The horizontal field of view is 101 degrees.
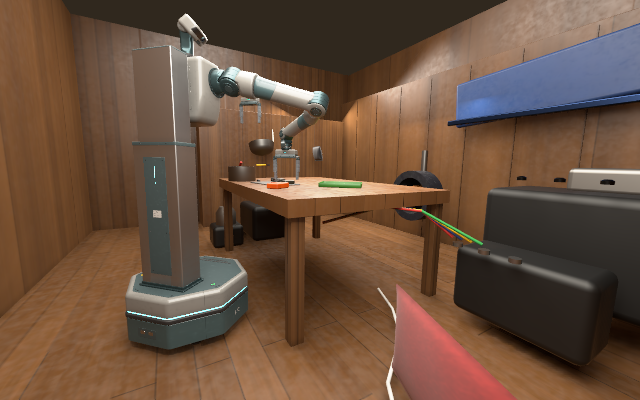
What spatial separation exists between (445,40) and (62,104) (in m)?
4.106

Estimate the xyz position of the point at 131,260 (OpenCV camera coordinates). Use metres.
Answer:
(-1.630, 0.523, 2.277)

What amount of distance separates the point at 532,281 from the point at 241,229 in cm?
232.3

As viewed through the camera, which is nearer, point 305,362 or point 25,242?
point 305,362

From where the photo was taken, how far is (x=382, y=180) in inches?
145.18

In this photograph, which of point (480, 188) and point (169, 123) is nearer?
point (169, 123)

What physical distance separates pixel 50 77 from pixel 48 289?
1806 mm

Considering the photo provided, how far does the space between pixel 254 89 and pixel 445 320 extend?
1.575 m

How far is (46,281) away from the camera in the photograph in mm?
1858

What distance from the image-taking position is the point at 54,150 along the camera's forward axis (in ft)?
7.398

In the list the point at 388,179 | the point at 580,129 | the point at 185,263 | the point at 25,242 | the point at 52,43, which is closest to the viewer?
the point at 185,263

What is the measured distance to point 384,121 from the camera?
3.592m

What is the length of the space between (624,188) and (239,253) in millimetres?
2619

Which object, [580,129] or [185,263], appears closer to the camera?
[185,263]

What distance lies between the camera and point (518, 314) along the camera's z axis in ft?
3.819

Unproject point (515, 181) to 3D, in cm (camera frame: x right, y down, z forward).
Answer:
(169.4, -16.0, 228.2)

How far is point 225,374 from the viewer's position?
3.494 feet

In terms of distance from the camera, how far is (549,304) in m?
1.066

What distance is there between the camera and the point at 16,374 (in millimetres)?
1049

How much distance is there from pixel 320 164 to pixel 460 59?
7.453 ft

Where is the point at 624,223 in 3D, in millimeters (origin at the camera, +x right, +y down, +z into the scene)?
(1302, 100, 1126)

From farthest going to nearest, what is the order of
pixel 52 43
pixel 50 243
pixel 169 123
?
pixel 52 43
pixel 50 243
pixel 169 123

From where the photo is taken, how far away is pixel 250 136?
364.2 centimetres
